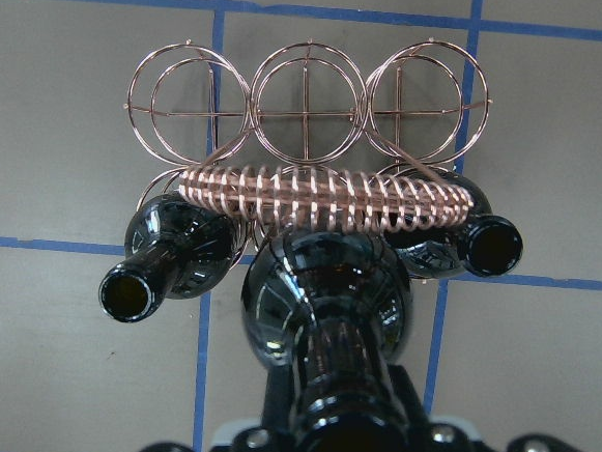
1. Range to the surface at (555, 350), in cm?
The camera is 49.1cm from the surface at (555, 350).
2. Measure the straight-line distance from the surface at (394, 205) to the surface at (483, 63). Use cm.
I'd say 35.9cm.
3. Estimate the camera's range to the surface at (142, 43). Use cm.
It's roughly 44.2cm from the lens.
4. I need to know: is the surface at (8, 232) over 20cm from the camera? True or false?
true
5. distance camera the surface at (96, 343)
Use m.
Approximately 0.497m.
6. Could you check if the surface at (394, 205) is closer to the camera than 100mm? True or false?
false
